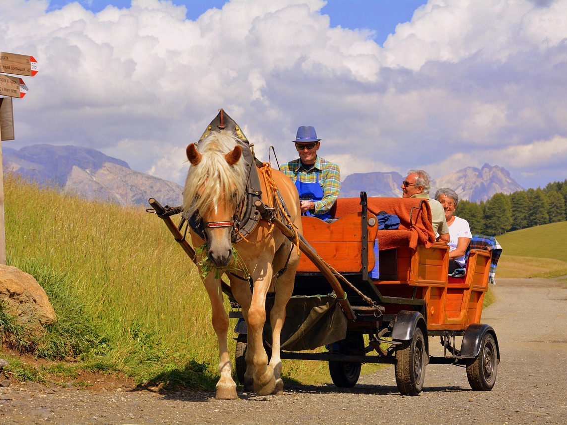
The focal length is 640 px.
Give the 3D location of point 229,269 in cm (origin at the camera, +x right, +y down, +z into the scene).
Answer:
(-45, 48, 532)

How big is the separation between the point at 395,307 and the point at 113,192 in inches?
340

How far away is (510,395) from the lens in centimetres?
664

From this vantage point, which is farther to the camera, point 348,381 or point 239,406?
point 348,381

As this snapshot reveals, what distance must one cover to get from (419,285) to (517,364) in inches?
183

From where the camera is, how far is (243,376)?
669cm

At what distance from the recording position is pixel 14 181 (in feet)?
37.3

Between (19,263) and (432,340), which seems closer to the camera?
(19,263)

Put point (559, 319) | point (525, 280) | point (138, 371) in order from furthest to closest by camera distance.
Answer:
point (525, 280) > point (559, 319) > point (138, 371)

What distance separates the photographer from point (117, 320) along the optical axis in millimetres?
6893

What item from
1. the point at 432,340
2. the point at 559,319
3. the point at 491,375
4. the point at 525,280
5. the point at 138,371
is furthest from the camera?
the point at 525,280

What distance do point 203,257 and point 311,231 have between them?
1.69 m

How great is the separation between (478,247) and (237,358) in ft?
10.6

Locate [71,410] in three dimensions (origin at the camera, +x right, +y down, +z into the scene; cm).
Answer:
(-142, 133, 429)

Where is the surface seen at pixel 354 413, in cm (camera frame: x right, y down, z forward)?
(55, 155, 493)

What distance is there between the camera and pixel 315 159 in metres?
6.90

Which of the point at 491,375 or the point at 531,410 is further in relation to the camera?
the point at 491,375

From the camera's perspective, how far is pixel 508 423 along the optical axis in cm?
477

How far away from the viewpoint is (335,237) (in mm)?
6209

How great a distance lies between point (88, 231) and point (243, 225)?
4.92 m

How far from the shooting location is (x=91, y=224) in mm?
10065

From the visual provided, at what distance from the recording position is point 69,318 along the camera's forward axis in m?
6.30

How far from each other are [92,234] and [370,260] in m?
4.33
